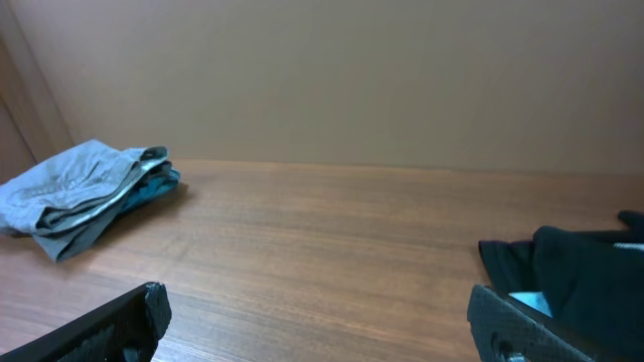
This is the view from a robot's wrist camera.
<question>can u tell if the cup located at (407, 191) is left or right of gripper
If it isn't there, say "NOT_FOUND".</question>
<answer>NOT_FOUND</answer>
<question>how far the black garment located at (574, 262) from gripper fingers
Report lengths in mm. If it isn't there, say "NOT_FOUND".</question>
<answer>roughly 366 millimetres</answer>
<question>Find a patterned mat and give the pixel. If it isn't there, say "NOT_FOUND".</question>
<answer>NOT_FOUND</answer>
